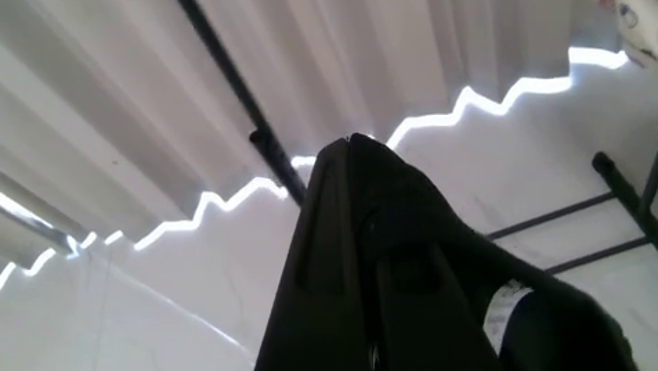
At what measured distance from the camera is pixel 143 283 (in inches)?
59.69

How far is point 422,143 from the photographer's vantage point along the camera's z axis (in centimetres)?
149.3

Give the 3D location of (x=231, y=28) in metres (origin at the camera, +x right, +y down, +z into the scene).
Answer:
(-0.257, -0.412, 1.155)

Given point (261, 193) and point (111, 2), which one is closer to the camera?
point (111, 2)

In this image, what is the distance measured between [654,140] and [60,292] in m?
1.970

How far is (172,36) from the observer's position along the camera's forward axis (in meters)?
1.114

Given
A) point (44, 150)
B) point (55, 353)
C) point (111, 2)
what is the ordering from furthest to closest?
1. point (55, 353)
2. point (44, 150)
3. point (111, 2)

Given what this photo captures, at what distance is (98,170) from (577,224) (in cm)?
138.5

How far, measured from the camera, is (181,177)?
4.925 feet

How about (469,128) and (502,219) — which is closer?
(502,219)

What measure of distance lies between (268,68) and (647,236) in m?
1.064

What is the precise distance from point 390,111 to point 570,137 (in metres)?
0.539

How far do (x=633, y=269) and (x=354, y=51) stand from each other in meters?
0.895

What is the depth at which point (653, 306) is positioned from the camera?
1.052 m

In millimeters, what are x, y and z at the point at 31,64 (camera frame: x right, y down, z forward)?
(-743, -301, 1072)

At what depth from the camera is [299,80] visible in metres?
1.315

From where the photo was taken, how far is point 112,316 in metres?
1.482

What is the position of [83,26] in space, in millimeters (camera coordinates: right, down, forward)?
(-602, -388, 1057)

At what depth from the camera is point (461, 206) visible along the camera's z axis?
1333 mm

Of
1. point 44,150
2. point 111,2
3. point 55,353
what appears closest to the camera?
point 111,2

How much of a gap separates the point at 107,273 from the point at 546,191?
4.804ft

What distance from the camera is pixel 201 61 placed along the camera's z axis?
3.874 ft
